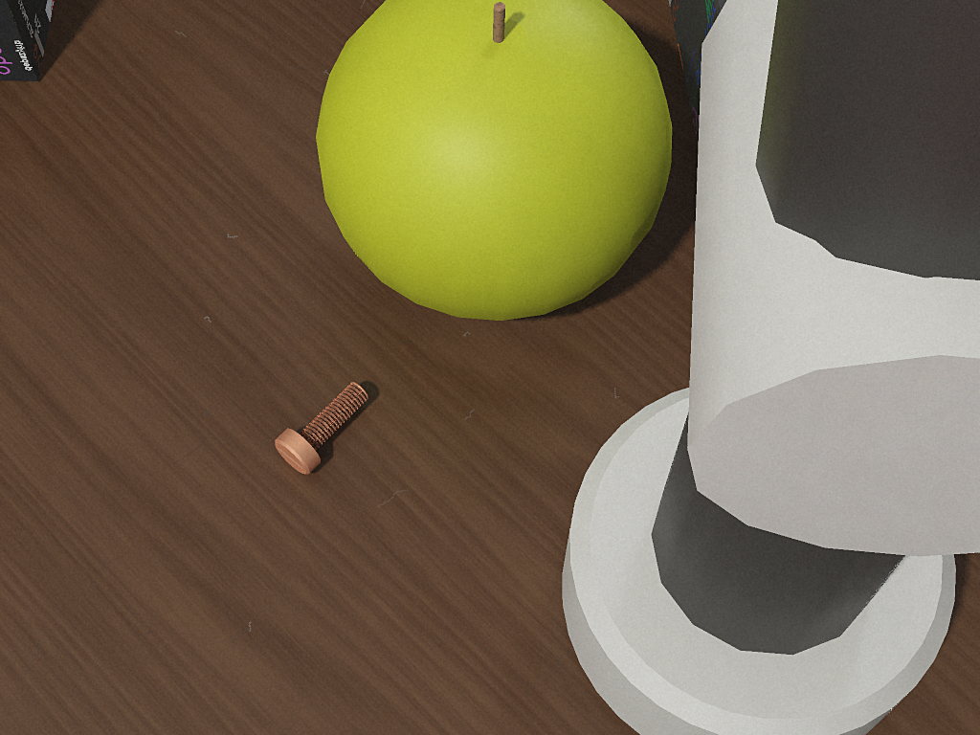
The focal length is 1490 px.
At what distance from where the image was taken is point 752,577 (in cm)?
27.1

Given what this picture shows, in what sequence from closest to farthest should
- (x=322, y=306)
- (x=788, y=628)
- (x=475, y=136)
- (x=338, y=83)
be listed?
(x=788, y=628) < (x=475, y=136) < (x=338, y=83) < (x=322, y=306)

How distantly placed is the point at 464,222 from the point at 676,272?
85 millimetres

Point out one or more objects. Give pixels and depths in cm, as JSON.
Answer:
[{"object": "bolt", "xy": [319, 430], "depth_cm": 35.4}]

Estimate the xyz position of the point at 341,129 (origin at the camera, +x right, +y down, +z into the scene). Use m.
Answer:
(-0.033, -0.053, 0.331)

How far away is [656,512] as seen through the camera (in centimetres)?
31.7

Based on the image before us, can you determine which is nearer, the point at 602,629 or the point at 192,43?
the point at 602,629

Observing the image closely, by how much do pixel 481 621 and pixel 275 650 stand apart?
0.156ft

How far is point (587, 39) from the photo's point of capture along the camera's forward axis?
0.33 m

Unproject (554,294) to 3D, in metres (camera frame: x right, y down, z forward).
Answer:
(0.015, -0.017, 0.340)

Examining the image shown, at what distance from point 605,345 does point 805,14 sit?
0.726ft

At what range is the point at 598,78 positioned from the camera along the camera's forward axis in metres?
0.32

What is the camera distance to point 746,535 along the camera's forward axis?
258mm

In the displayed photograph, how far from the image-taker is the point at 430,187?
0.32 metres

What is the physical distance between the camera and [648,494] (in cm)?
31.9

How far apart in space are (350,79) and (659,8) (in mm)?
130

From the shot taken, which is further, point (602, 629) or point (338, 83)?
point (338, 83)

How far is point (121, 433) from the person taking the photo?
362mm
